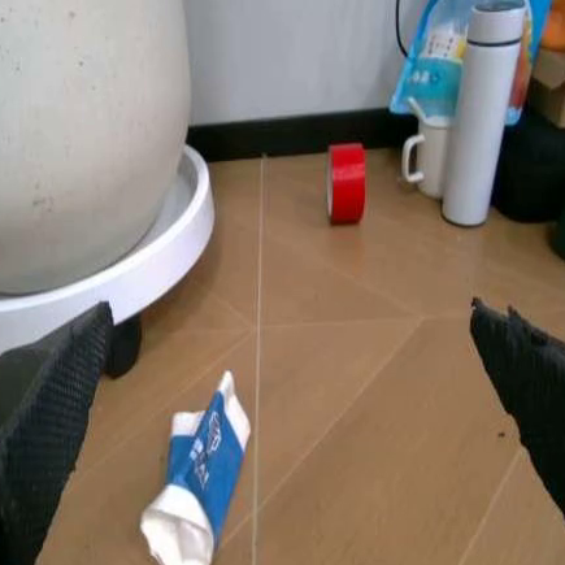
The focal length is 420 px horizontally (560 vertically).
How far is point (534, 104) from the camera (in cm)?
60.2
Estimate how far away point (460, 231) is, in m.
0.632
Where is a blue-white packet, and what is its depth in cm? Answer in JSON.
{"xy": [182, 521], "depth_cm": 32.6}
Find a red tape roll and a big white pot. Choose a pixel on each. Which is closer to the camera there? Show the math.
Red tape roll: at (347, 157), depth: about 63.5 cm
Big white pot: at (12, 125), depth: about 34.9 cm
Comparison: 34.9 < 63.5
Closer to the camera: big white pot
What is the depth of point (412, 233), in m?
0.641
